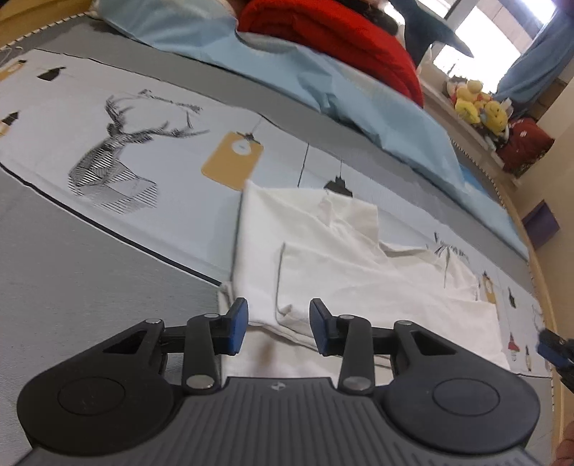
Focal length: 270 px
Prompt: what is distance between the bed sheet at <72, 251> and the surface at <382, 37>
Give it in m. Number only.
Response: 0.788

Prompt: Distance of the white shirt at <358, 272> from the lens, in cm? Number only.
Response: 31.7

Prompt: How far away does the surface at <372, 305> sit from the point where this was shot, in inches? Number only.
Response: 12.0

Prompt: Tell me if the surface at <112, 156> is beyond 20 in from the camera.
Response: Nope

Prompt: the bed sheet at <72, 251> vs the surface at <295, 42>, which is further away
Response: surface at <295, 42>

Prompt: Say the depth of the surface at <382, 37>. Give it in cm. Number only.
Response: 51.6

